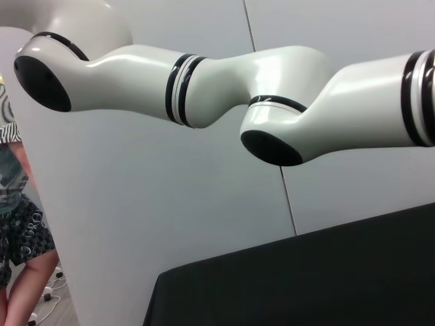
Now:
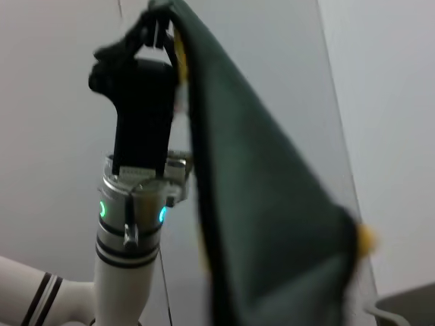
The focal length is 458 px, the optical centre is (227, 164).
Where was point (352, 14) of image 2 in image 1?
out of view
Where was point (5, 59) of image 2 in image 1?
out of view
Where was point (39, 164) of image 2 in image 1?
[139, 11]
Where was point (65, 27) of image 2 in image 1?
out of view
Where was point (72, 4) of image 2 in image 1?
out of view
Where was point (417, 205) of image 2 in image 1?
out of view
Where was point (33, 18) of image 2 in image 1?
out of view
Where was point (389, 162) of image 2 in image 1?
out of view
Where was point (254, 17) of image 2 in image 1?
out of view
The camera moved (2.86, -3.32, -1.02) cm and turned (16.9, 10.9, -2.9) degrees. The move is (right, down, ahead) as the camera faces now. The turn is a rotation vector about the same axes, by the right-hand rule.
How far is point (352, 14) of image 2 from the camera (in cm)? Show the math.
Match in image 1: out of view, so can't triangulate
Depth by eye: about 82.7 cm
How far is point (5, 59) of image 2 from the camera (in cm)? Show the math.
Match in image 1: out of view, so can't triangulate
Depth by eye: about 74.7 cm
